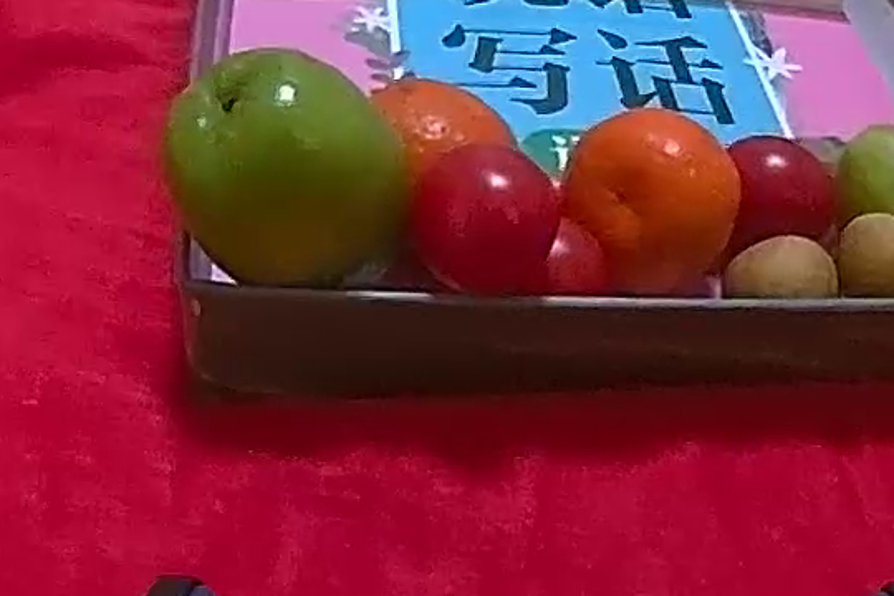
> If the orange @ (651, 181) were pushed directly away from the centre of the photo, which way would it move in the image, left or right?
Right
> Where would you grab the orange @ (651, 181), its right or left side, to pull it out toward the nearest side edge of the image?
Right
